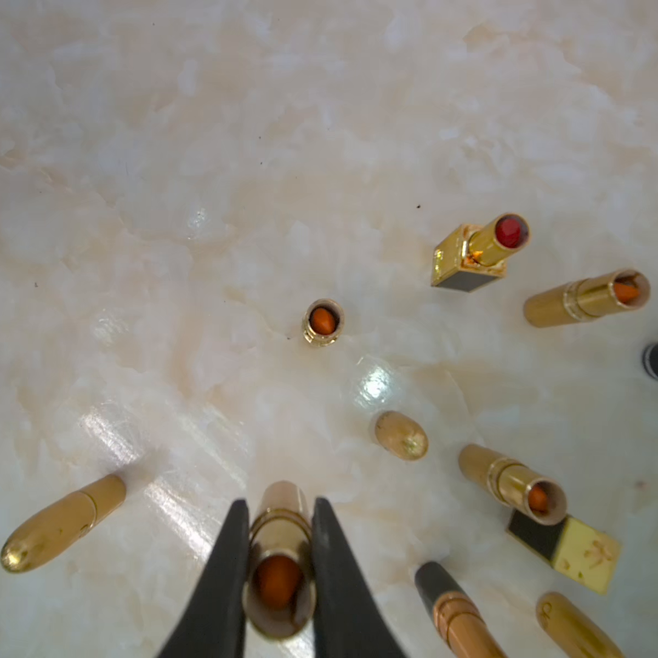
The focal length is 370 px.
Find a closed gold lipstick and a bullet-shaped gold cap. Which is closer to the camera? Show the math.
Closed gold lipstick: at (60, 525), depth ~ 15.3 cm
Bullet-shaped gold cap: at (401, 435), depth ~ 17.4 cm
Compare the depths: 15.3 < 17.4
Closer: closed gold lipstick
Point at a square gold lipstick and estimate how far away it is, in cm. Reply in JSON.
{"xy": [479, 257], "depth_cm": 17.1}
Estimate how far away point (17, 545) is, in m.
0.138
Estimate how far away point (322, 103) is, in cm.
23.6
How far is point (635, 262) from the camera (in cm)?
21.0
